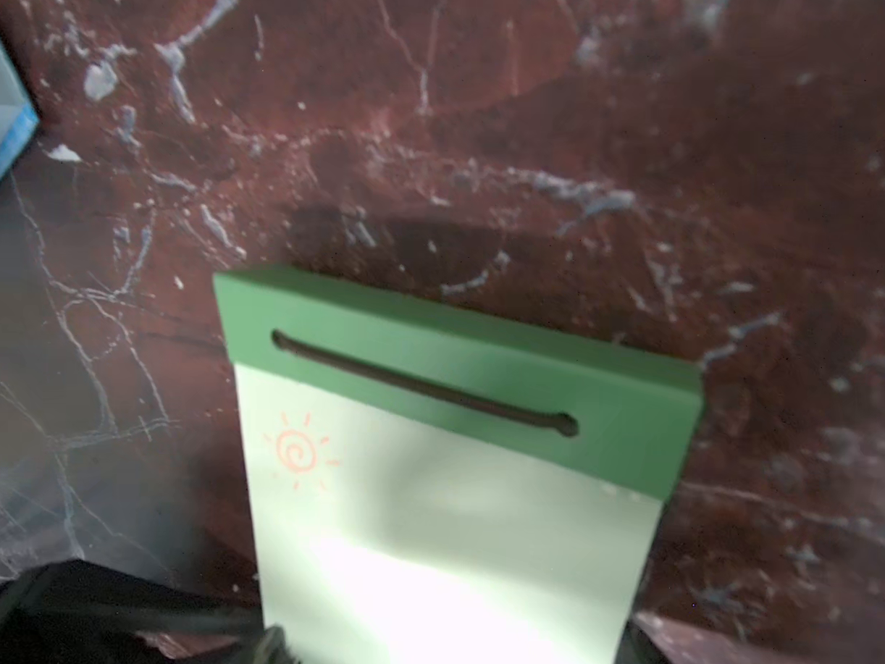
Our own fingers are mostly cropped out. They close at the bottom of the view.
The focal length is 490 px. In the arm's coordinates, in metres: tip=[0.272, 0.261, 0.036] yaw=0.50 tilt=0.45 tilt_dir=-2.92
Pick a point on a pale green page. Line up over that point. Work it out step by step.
Pale green page: pixel (453, 559)
Going straight down, the gripper lands at: (470, 613)
Offset right in the picture ≈ -0.003 m
Offset up in the picture ≈ 0.013 m
Picture right, in the arm's axes = (cos(yaw), sin(yaw)) = (cos(0.50), sin(0.50)) = (0.878, 0.479)
Picture up, in the arm's axes = (-sin(yaw), cos(yaw)) = (-0.479, 0.878)
Move = offset right × picture right + offset up × picture up = -0.003 × (0.878, 0.479) + 0.013 × (-0.479, 0.878) = (-0.009, 0.010) m
Goal = tip + move = (0.272, 0.261) + (-0.009, 0.010) = (0.263, 0.271) m
Length of the move = √((-0.009)² + 0.010²) = 0.013 m
Lined up before the move (within 0.02 m)? 0.013 < 0.02, so yes
